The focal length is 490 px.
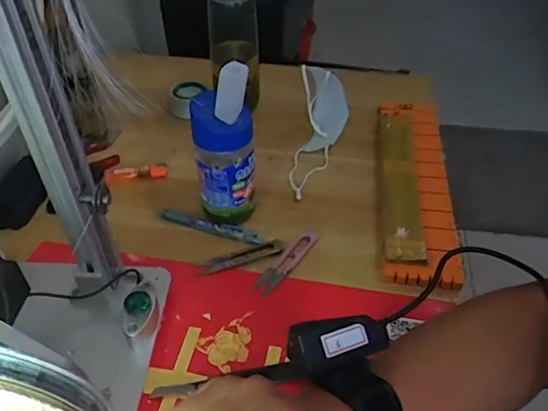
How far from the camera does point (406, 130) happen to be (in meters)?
0.691

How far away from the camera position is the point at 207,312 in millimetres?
492

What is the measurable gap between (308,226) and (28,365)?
0.378 meters

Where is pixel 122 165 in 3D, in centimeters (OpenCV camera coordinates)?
(-20.7, -5.6, 67.5)

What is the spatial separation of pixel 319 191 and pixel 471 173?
3.676ft

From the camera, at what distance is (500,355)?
377 millimetres

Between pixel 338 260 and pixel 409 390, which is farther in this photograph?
pixel 338 260

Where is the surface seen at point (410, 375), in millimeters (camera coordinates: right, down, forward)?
(107, 133, 385)

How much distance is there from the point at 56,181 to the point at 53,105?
0.201 feet

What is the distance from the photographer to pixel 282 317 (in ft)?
1.624

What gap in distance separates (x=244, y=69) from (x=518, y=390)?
0.363 meters

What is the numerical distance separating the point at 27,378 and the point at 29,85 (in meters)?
0.192

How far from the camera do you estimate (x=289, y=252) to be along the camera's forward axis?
1.805 feet

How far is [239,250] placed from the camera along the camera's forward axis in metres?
0.564

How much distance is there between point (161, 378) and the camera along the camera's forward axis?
44.2cm

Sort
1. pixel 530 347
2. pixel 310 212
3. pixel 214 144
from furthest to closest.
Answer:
pixel 310 212 > pixel 214 144 > pixel 530 347

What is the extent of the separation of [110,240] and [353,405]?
267 mm

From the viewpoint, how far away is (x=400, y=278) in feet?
1.699

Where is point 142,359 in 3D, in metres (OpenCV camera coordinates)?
(-0.120, 0.142, 0.451)

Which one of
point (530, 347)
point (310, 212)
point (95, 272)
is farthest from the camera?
point (310, 212)

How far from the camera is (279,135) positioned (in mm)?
723

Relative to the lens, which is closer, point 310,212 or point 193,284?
point 193,284

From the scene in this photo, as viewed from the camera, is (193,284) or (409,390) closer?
(409,390)
